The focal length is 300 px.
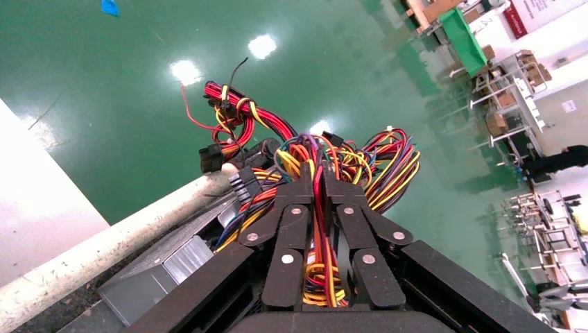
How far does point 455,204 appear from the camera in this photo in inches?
146.86

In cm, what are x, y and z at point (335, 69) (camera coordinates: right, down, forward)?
(33.7, -86.7, 259.7)

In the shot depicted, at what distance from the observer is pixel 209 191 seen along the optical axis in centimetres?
29.2

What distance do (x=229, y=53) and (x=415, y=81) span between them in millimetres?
3250

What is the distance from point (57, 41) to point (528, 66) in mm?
6412

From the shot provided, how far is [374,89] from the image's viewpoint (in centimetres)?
309.4

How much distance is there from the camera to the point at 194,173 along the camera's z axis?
1.328 m

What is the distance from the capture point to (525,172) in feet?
17.879

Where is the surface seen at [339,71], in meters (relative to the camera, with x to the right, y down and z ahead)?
(0.379, -0.858, 2.642)

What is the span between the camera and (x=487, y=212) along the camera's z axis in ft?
14.934

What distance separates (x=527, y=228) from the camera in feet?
16.029

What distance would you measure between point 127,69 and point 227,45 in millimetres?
646

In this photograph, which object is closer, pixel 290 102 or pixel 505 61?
pixel 290 102

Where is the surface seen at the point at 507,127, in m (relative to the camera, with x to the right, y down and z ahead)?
(3.758, -0.755, 5.315)

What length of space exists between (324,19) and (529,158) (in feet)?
15.893

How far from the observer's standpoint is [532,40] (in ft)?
16.855

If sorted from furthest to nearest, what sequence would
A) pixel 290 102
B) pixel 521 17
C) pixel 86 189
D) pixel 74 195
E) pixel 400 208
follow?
pixel 521 17, pixel 400 208, pixel 290 102, pixel 86 189, pixel 74 195

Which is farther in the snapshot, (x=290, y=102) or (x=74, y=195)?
(x=290, y=102)

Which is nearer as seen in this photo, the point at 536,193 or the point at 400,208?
the point at 400,208

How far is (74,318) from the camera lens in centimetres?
25.6

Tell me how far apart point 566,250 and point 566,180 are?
4.198 ft

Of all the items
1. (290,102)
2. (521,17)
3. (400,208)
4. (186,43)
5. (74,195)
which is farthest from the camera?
(521,17)

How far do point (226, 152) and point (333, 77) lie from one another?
7.854ft
